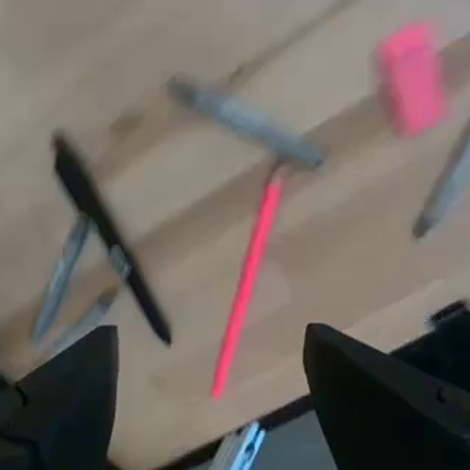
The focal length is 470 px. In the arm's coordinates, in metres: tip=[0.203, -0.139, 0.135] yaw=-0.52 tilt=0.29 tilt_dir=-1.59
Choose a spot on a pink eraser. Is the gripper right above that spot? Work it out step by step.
Pink eraser: at (411, 76)
Spot straight below the gripper: (150, 139)
Gap right in the image ≈ 0.126 m
Gap up in the image ≈ 0.026 m
Image right, in the arm's axes = (cos(yaw), sin(yaw)) = (cos(-0.52), sin(-0.52)) = (0.868, -0.497)
Image up, in the arm's axes = (-sin(yaw), cos(yaw)) = (0.497, 0.868)
Move = gap right · image right + gap up · image up = 0.126 · (0.868, -0.497) + 0.026 · (0.497, 0.868) = (0.122, -0.040) m
Goal = tip + move = (0.203, -0.139) + (0.122, -0.040) = (0.325, -0.179) m
Distance to move = √(0.122² + (-0.040)²) = 0.128 m
Lined up (within 0.02 m)? 0.128 ≥ 0.02, so no
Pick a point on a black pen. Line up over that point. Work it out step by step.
Black pen: at (111, 251)
Spot straight below the gripper: (150, 139)
Gap right in the image ≈ -0.024 m
Gap up in the image ≈ -0.060 m
Image right, in the arm's axes = (cos(yaw), sin(yaw)) = (cos(-0.52), sin(-0.52)) = (0.868, -0.497)
Image up, in the arm's axes = (-sin(yaw), cos(yaw)) = (0.497, 0.868)
Move = gap right · image right + gap up · image up = -0.024 · (0.868, -0.497) + (-0.060) · (0.497, 0.868) = (-0.051, -0.040) m
Goal = tip + move = (0.203, -0.139) + (-0.051, -0.040) = (0.152, -0.179) m
Distance to move = √((-0.051)² + (-0.040)²) = 0.065 m
Lined up already (within 0.02 m)? 0.065 ≥ 0.02, so no
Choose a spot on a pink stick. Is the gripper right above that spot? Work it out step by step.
Pink stick: at (248, 277)
Spot straight below the gripper: (150, 139)
Gap right in the image ≈ 0.055 m
Gap up in the image ≈ -0.085 m
Image right, in the arm's axes = (cos(yaw), sin(yaw)) = (cos(-0.52), sin(-0.52)) = (0.868, -0.497)
Image up, in the arm's axes = (-sin(yaw), cos(yaw)) = (0.497, 0.868)
Move = gap right · image right + gap up · image up = 0.055 · (0.868, -0.497) + (-0.085) · (0.497, 0.868) = (0.005, -0.101) m
Goal = tip + move = (0.203, -0.139) + (0.005, -0.101) = (0.208, -0.240) m
Distance to move = √(0.005² + (-0.101)²) = 0.101 m
Lined up (within 0.02 m)? 0.101 ≥ 0.02, so no
